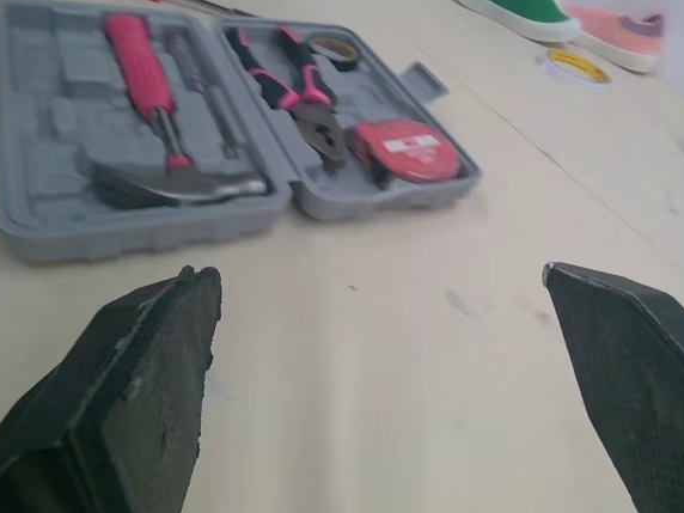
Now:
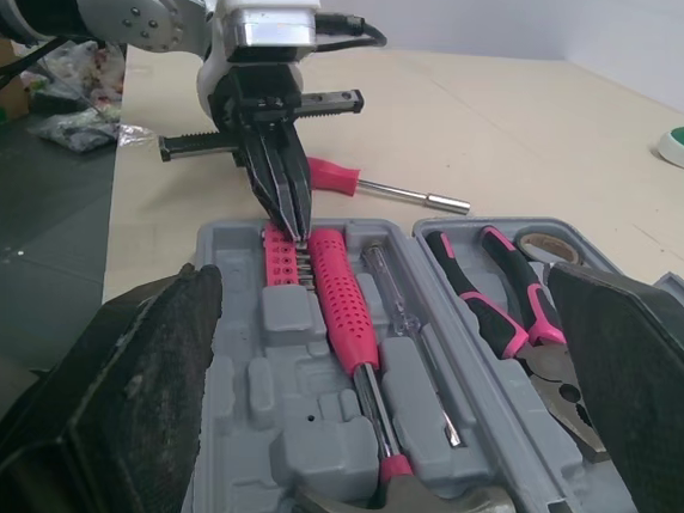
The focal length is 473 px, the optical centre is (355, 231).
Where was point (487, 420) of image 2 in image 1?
[255, 142]
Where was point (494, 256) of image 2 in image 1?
[285, 50]
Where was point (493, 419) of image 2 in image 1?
[259, 139]
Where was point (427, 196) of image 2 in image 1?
[233, 4]
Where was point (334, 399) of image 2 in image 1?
[130, 128]
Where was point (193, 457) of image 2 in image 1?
on the gripper
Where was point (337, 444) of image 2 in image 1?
[132, 151]
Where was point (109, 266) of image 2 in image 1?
out of view
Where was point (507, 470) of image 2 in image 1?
[264, 166]
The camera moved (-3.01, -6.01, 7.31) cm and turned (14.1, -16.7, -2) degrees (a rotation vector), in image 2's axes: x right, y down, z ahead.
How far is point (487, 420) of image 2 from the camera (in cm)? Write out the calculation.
In image 1: (255, 142)
Lens distortion: small
Without the rotation = (255, 142) rotated by (-14.1, 16.7, 2) degrees = (397, 260)
Shift in y = 260 - 420 = -160 px
Pixels from centre = 260 - 231 = 29 px
Depth = (focal length × move down - pixels from centre × move ahead) / shift = (473 × (-6.01) - 29 × 7.31) / (-160) = (-2842.73 - 211.99) / (-160) = -3054.72 / (-160) = 19.1 cm
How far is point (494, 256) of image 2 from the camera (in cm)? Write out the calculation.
In image 1: (285, 50)
Lens distortion: small
Without the rotation = (285, 50) rotated by (-14.1, 16.7, 2) degrees = (429, 175)
Shift in y = 175 - 256 = -81 px
Pixels from centre = 175 - 231 = -56 px
Depth = (focal length × move down - pixels from centre × move ahead) / shift = (473 × (-6.01) - (-56) × 7.31) / (-81) = (-2842.73 - (-409.36)) / (-81) = -2433.37 / (-81) = 30.0 cm
